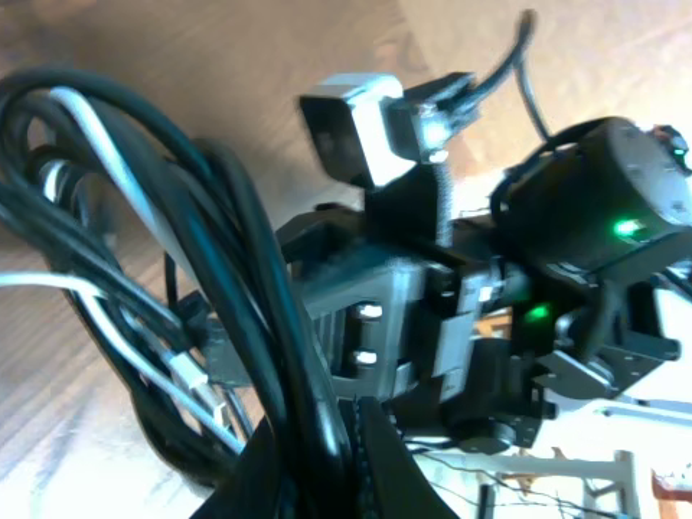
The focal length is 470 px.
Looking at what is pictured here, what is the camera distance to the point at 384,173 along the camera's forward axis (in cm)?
18.5

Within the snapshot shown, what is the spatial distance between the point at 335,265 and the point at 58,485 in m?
0.202

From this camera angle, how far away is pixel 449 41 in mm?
784

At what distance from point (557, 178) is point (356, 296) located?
0.109 meters

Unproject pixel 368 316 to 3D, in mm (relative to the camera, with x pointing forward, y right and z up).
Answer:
(180, 8, -22)

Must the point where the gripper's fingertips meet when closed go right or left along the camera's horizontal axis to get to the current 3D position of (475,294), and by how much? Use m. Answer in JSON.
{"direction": "right", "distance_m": 0.054}

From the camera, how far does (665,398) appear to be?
29.9cm

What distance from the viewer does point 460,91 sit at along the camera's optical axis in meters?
0.192

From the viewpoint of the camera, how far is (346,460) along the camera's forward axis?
0.248 feet

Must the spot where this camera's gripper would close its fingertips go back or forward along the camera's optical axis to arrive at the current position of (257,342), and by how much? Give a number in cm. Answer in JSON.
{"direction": "back", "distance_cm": 1.8}

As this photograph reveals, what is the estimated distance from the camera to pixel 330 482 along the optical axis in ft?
0.244

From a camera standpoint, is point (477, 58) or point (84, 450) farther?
point (477, 58)

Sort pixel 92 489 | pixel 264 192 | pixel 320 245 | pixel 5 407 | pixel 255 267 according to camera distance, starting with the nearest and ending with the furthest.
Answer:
pixel 255 267 → pixel 320 245 → pixel 5 407 → pixel 92 489 → pixel 264 192

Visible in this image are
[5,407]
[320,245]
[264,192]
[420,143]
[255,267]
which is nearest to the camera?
[255,267]

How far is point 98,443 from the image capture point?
26.4 centimetres

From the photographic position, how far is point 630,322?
26.2 centimetres

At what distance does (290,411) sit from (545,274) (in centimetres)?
19.0

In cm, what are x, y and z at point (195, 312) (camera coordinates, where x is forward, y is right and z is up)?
(16.4, -5.4, -1.9)

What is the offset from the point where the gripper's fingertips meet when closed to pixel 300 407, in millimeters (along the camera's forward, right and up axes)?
(-20, -3, 10)

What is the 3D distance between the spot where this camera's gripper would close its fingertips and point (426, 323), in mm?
99

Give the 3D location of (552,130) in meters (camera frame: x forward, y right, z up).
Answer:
(0.834, 0.364, 0.227)

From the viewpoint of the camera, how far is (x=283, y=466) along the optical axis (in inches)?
2.74

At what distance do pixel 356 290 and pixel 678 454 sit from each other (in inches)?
11.79

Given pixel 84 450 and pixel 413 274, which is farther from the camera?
pixel 84 450

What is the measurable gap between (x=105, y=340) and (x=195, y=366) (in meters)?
0.031

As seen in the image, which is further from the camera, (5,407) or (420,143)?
(5,407)

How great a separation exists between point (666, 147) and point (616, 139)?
3.9 centimetres
